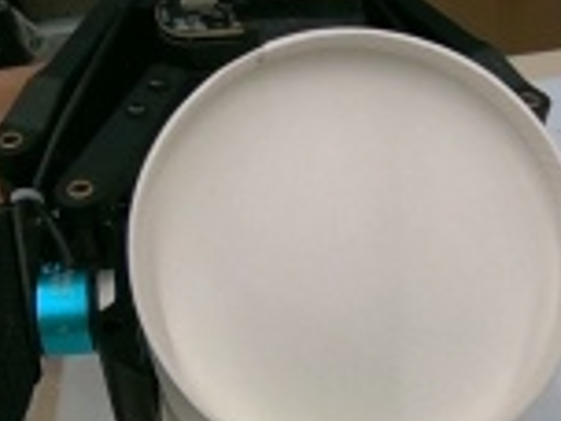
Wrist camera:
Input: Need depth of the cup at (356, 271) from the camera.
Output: 4 inches
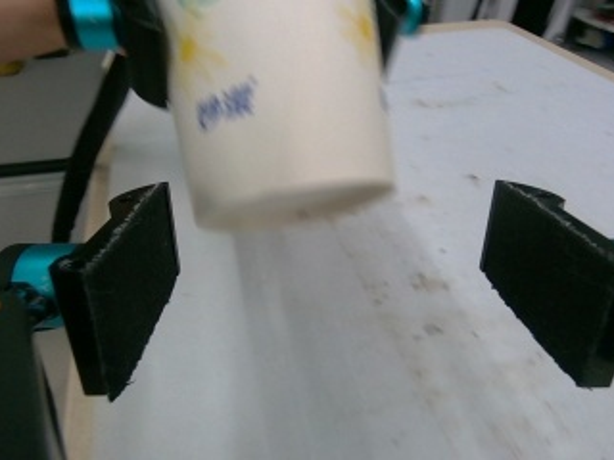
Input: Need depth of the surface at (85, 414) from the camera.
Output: 7 inches
